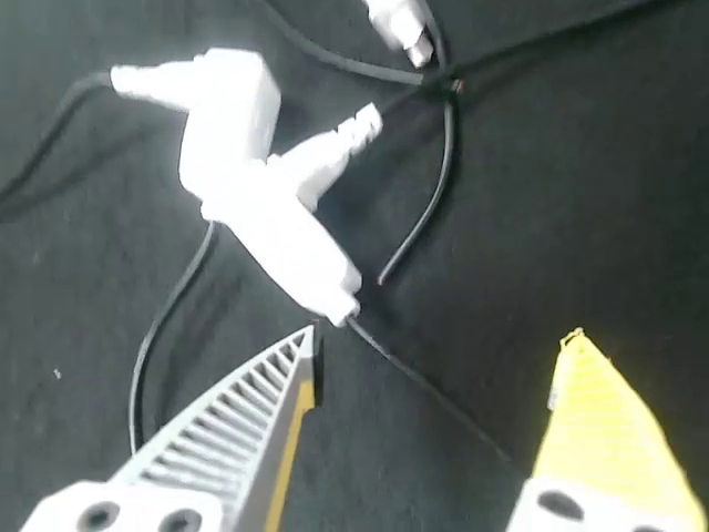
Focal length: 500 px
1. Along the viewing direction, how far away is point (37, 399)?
0.190 m.
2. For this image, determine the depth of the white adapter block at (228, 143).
0.161 m.
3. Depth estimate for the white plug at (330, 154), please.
0.162 m.
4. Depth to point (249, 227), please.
0.153 m.
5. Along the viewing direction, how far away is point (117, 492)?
0.072 m.
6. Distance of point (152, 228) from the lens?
0.193 m.
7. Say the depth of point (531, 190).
0.162 m.
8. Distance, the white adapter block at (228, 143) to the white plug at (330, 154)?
0.033 m.
